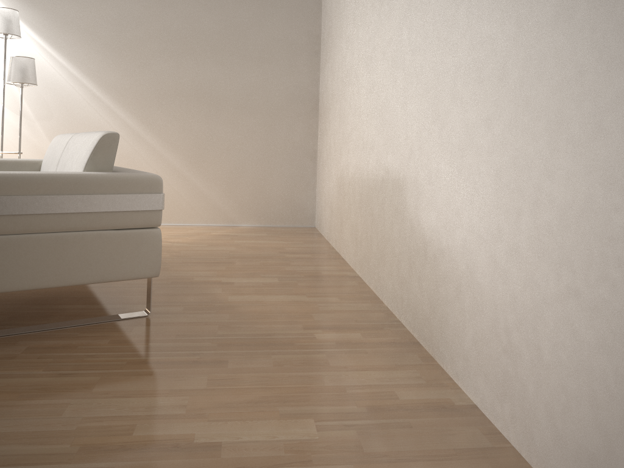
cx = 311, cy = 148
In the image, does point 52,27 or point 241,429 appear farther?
point 52,27

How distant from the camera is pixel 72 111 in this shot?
14.9 feet

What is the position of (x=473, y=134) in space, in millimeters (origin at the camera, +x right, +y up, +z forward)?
(465, 39, 1541)

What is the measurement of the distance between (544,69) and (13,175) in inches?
64.5

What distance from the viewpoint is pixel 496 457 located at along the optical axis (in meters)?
1.21

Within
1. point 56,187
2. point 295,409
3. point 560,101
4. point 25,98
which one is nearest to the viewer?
point 560,101

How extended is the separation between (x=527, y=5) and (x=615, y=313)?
708mm

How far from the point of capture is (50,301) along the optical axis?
7.55 ft

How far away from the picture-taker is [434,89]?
187 centimetres

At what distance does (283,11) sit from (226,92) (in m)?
0.88

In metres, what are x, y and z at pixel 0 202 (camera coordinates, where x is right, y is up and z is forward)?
(-1.02, -0.18, 1.74)

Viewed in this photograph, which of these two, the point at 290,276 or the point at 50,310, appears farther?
the point at 290,276

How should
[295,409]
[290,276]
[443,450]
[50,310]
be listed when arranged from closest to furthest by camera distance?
[443,450] < [295,409] < [50,310] < [290,276]

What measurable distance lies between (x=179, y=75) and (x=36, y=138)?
1300 mm

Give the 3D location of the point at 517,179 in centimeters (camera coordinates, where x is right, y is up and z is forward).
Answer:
(49, -7, 128)

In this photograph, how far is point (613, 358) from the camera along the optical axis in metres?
0.94

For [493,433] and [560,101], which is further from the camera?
[493,433]

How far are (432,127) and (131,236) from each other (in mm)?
1165

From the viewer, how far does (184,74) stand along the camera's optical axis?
4.66 meters

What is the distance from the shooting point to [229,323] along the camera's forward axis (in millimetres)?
2086

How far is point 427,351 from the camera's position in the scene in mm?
1855

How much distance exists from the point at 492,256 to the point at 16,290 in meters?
1.51

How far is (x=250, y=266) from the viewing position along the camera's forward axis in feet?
10.2
